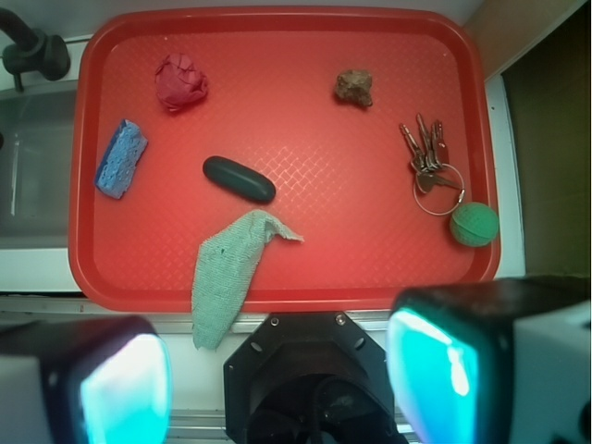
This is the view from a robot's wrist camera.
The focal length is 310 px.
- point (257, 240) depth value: 26.1 centimeters
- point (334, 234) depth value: 29.1 centimeters
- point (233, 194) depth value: 29.3 centimeters
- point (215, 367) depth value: 27.9 centimeters
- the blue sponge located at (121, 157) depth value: 27.0 centimeters
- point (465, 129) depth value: 30.4 centimeters
